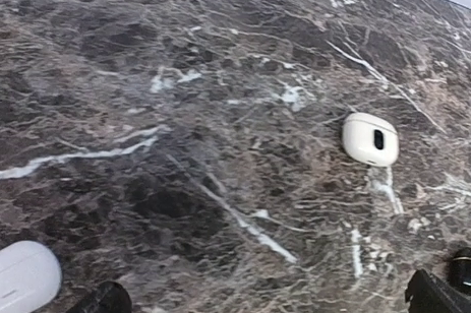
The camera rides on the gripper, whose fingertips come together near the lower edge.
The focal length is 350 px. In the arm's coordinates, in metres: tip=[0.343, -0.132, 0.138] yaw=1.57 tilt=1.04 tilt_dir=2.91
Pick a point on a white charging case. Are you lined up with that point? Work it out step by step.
White charging case: at (16, 280)
Where the gripper would land if lowered vertically: (196, 310)
Error right in the picture ≈ -0.108 m
Error up in the picture ≈ 0.000 m
Picture right, in the arm's axes = (cos(yaw), sin(yaw)) = (cos(1.57), sin(1.57)) = (0.001, 1.000)
Picture up, in the arm's axes = (-sin(yaw), cos(yaw)) = (-1.000, 0.001)
Move = error right * picture right + error up * picture up = -0.108 * (0.001, 1.000) + 0.000 * (-1.000, 0.001) = (0.000, -0.108) m
Goal = tip + move = (0.343, -0.132) + (0.000, -0.108) = (0.343, -0.240) m
Length of the move = sqrt(0.000^2 + (-0.108)^2) = 0.108 m
Lined up (within 0.02 m)? 0.108 >= 0.02, so no
